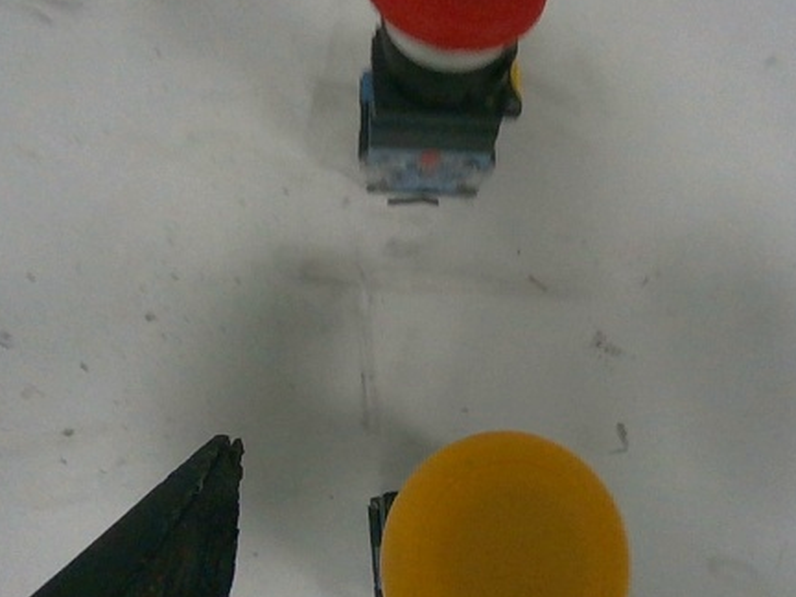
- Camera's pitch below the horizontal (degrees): 71
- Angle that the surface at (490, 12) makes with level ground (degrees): 3
